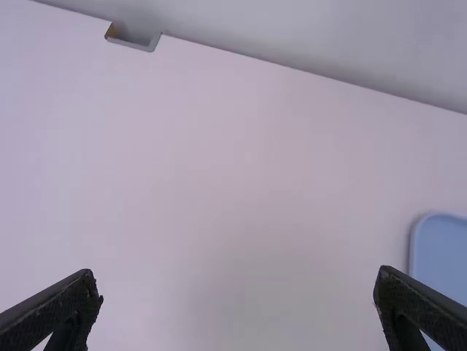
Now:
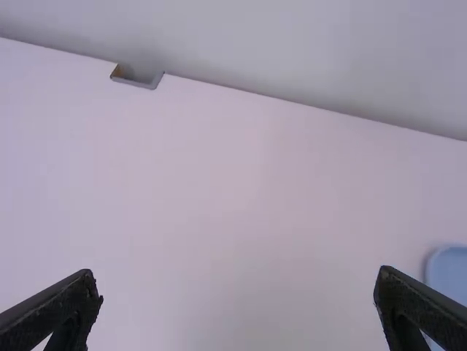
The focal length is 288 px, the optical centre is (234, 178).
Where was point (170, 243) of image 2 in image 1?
[173, 208]
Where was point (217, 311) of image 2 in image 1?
[220, 271]
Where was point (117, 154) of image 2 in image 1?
[118, 120]
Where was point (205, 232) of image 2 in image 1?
[207, 198]
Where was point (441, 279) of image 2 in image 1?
[424, 243]
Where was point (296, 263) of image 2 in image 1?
[293, 228]
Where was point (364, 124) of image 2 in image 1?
[364, 93]
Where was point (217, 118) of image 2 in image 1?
[218, 84]
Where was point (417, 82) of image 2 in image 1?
[420, 52]
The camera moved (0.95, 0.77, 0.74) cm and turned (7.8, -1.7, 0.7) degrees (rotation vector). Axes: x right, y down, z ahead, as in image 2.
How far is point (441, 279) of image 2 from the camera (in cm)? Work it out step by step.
In image 1: (424, 243)
Lens distortion: small
Corrected for the turn = (424, 243) rotated by (-7.8, 1.7, -0.7) degrees = (446, 285)
Shift in y = 285 - 279 = 6 px, too small to triangulate
Depth ≈ 25.8 cm
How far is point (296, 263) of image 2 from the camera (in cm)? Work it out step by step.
In image 1: (293, 228)
Lens distortion: small
Corrected for the turn = (293, 228) rotated by (-7.8, 1.7, -0.7) degrees = (305, 269)
Shift in x = 305 - 296 = 9 px, too small to triangulate
Depth ≈ 26.4 cm
